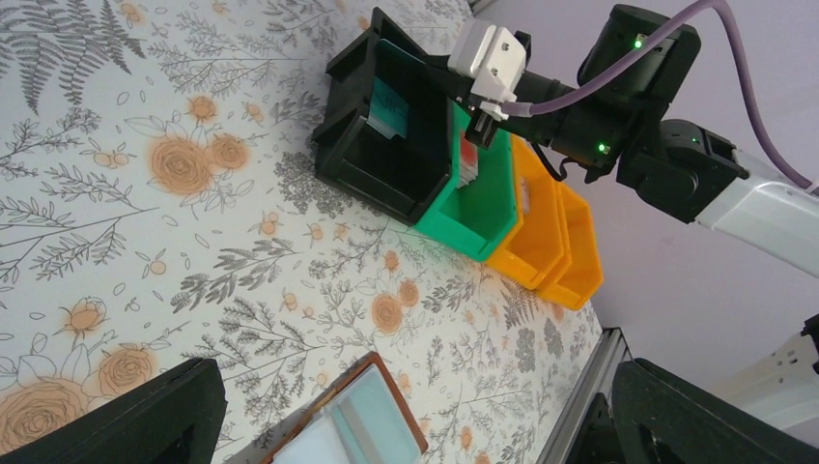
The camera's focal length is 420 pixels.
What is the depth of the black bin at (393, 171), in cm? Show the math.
True span ≈ 15.2 cm
Edges: (332, 81), (450, 167)
Span in the image = √((450 − 332)² + (167 − 81)²) = 146 px
Depth = focal length × true span ÷ span in the image = 420 × 15.2 ÷ 146 = 43.7 cm
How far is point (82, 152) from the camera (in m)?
0.260
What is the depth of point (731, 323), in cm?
75.0
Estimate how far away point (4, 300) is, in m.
0.216
